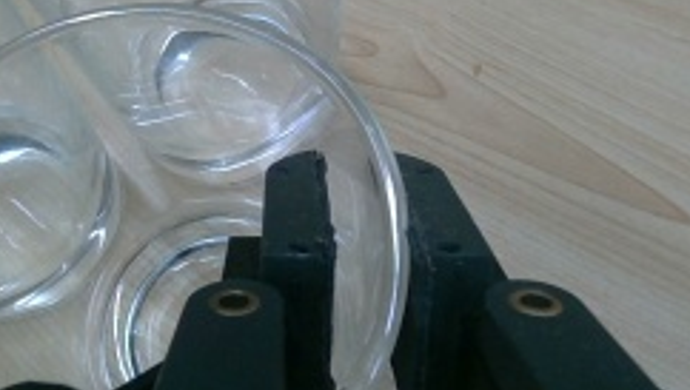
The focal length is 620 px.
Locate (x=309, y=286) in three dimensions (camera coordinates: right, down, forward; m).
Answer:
(-0.005, 0.011, 0.077)

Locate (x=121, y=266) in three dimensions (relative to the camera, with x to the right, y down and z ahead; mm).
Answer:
(-61, 19, 164)

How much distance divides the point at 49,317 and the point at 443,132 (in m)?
0.119

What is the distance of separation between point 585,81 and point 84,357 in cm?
15.8

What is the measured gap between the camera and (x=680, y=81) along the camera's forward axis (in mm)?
182

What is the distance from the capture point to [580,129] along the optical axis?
0.177m

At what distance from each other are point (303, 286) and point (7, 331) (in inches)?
4.72

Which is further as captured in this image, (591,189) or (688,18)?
(688,18)

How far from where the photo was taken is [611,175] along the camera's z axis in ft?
0.561

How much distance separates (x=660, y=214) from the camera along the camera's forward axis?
166mm

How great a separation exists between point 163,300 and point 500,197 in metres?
0.093

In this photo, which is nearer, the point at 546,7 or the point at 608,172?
the point at 608,172

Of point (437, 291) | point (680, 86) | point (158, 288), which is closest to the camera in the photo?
point (437, 291)

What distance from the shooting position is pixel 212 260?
16.2cm

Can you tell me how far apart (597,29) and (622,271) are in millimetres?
76

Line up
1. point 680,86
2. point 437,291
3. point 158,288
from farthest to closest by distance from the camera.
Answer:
point 680,86
point 158,288
point 437,291

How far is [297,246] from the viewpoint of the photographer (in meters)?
0.079

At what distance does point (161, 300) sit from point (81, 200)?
0.122 ft

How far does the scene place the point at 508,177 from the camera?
17.2cm

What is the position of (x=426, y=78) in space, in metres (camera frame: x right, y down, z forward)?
(0.024, -0.035, 0.186)

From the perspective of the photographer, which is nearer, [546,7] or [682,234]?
[682,234]

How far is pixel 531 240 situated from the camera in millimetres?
164

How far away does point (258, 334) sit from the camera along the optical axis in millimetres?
65
